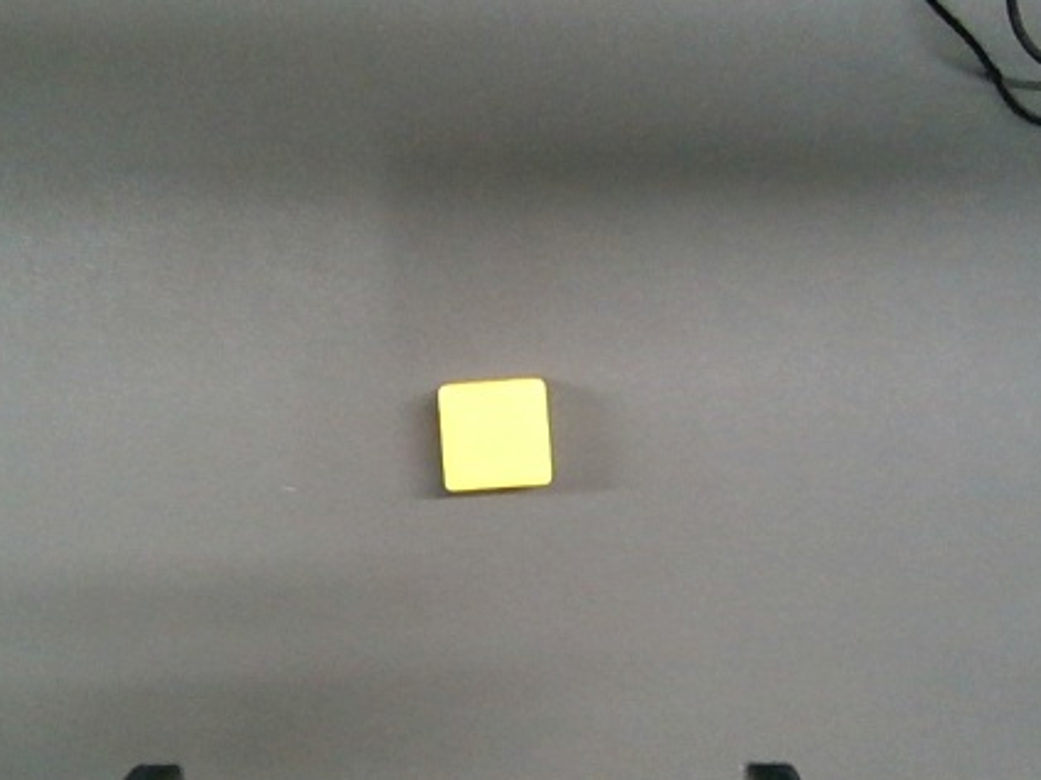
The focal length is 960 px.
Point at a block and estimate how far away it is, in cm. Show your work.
Location: (493, 419)
Opposite edges: (440, 439), (548, 430)
Size in the image = sqrt((548 - 440)**2 + (439 - 430)**2) = 108 px
True size ~ 5.1 cm
Distance from the camera = focal length * true size / size in the image = 960 * 5.1 / 108 = 45.3 cm
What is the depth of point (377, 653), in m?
0.511
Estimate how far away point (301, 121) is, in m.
0.484
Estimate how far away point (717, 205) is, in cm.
48.6
